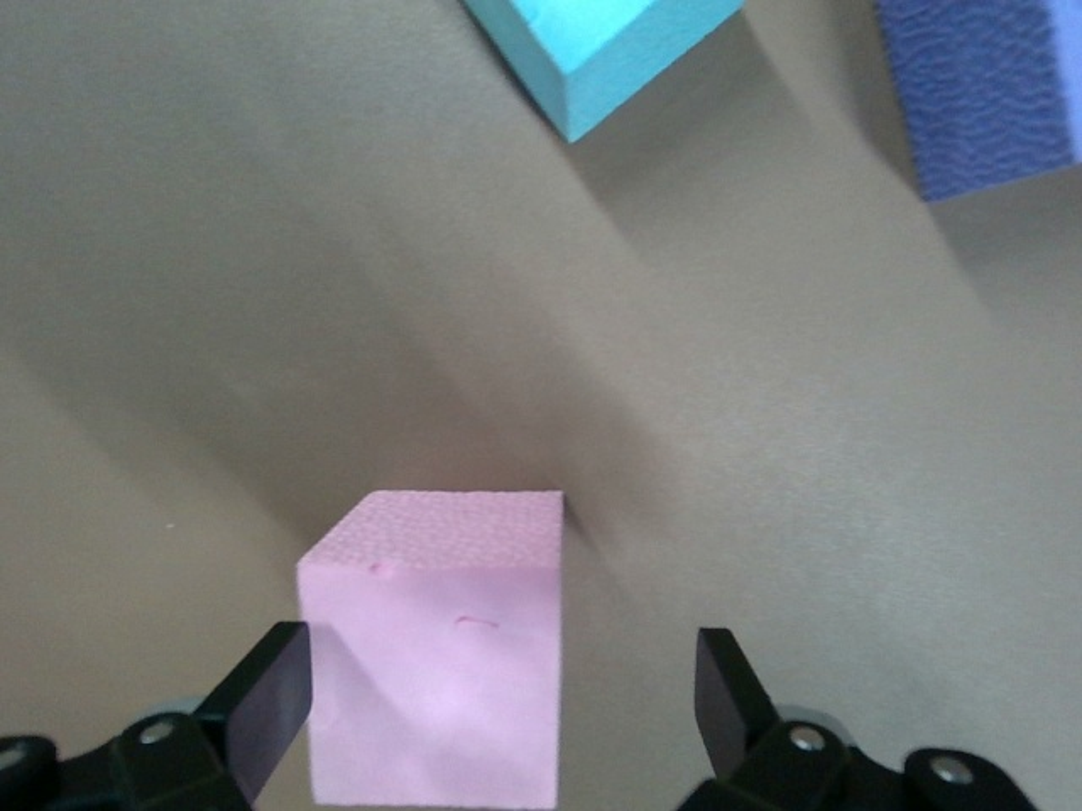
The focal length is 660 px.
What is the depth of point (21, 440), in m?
0.208
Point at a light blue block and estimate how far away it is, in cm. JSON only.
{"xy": [584, 54], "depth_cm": 12.4}
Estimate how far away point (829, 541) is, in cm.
20.0
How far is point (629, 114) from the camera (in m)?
0.180
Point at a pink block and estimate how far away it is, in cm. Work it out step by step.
Pixel: (430, 592)
Edges: (313, 646), (559, 650)
Size in pixels = sqrt((559 - 313)**2 + (650 - 646)**2) = 246 px
True size ~ 5.6 cm
Distance from the camera = focal length * true size / size in pixels = 660 * 5.6 / 246 = 15.0 cm
